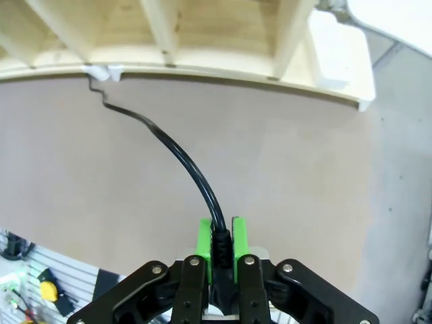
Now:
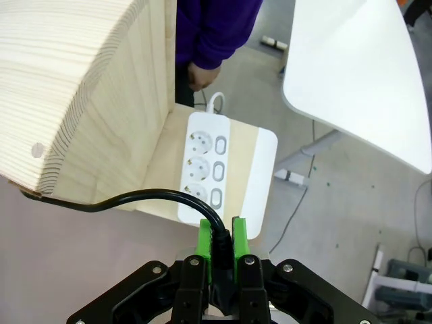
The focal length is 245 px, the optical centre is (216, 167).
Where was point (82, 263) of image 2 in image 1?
[226, 149]
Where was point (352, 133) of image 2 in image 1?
[405, 40]
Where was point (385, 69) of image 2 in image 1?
out of view
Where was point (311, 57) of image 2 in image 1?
out of view
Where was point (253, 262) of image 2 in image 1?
on the gripper
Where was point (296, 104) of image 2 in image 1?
[361, 18]
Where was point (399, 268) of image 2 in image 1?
out of view
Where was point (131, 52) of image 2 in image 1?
out of view
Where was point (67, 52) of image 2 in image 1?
out of view
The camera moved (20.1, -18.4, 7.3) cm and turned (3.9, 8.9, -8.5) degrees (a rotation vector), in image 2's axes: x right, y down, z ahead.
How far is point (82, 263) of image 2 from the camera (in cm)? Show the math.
In image 1: (226, 149)
Lens distortion: too large to triangulate
Estimated depth ≈ 38.6 cm
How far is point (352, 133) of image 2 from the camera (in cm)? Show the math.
In image 1: (405, 40)
Lens distortion: too large to triangulate
Estimated depth ≈ 55.7 cm
